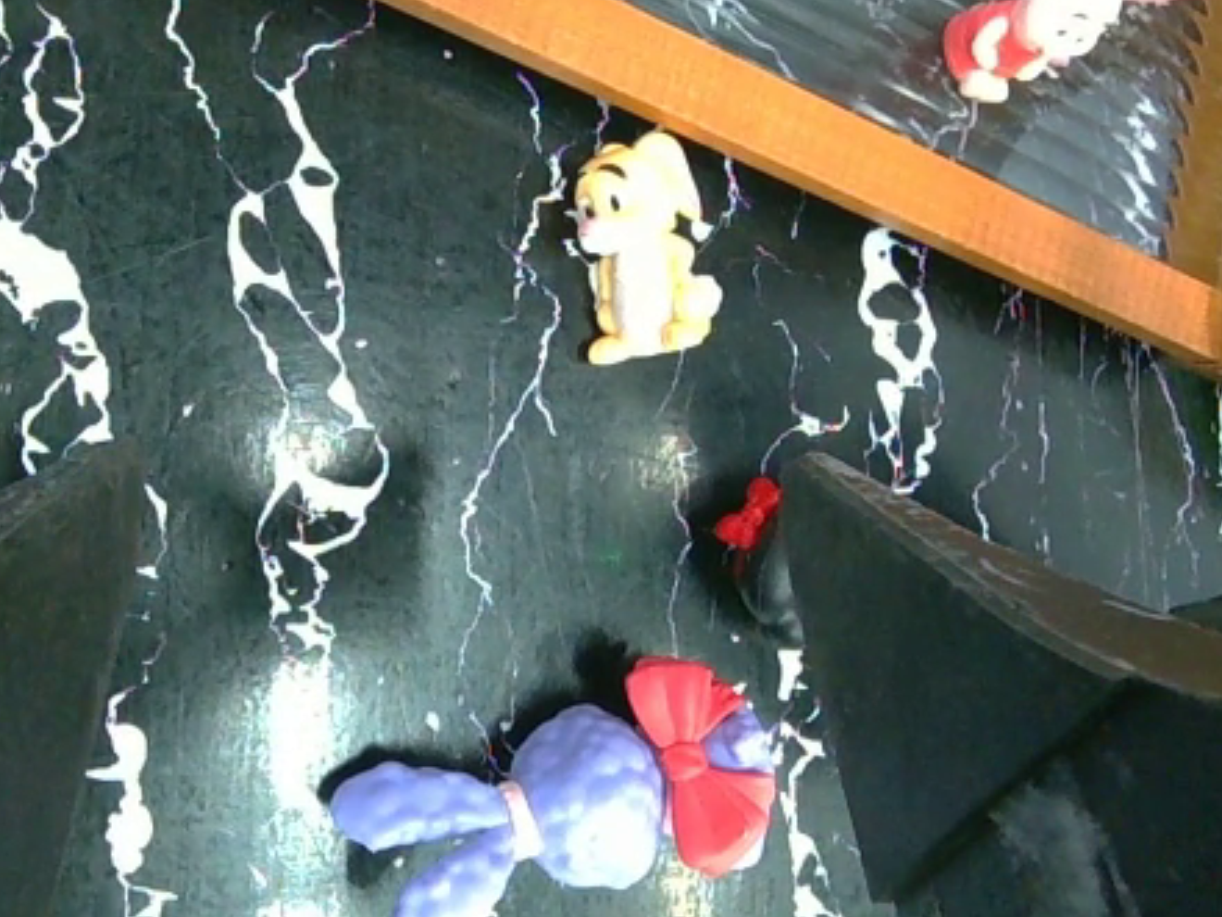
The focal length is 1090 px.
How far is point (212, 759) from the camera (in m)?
0.218
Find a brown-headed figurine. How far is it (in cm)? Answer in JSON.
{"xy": [634, 190], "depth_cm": 23.8}
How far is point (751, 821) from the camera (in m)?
0.218
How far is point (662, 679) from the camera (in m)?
0.230
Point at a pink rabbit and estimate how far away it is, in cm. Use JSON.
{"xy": [1006, 43], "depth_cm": 26.0}
